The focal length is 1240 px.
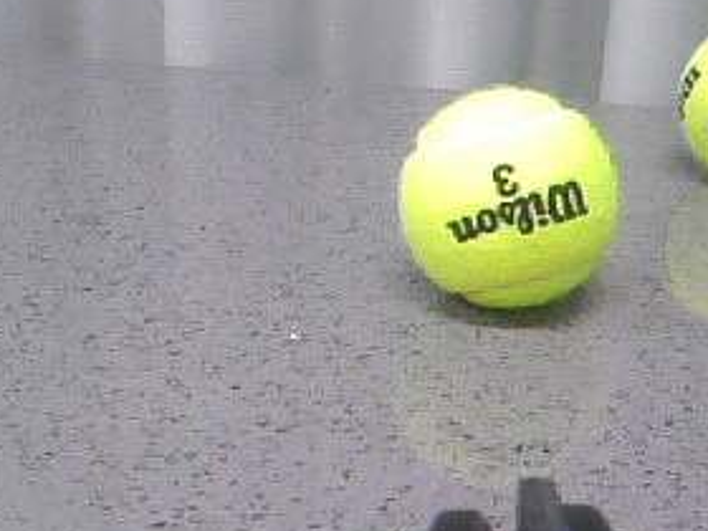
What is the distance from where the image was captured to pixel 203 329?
367mm

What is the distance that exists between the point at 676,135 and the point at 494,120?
0.256 meters

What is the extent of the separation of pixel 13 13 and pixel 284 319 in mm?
364

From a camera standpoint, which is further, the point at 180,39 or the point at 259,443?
the point at 180,39

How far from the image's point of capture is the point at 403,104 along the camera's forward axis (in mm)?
618

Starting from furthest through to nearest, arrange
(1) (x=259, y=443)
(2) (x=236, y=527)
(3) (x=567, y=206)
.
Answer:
(3) (x=567, y=206), (1) (x=259, y=443), (2) (x=236, y=527)

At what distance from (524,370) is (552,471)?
54mm

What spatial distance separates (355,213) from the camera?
0.464 metres

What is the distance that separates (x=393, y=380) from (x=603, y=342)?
0.222 feet

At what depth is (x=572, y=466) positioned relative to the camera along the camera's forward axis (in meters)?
0.296

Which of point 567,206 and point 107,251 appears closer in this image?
point 567,206

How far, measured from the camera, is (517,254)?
1.153ft

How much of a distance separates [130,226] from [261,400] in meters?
0.140

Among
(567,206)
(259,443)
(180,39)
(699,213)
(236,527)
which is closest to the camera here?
(236,527)

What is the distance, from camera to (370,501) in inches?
11.10

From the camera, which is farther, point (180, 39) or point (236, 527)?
point (180, 39)

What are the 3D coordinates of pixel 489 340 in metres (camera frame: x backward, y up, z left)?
(-0.360, -0.022, -0.039)

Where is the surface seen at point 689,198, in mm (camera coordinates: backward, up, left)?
(-494, 27, -135)

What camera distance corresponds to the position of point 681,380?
34.0 centimetres

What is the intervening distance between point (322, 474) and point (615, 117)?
0.362 meters

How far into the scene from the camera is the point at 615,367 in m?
0.347

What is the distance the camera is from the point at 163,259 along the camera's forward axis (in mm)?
419

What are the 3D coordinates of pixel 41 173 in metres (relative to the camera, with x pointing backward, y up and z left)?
(-0.497, 0.035, 0.117)
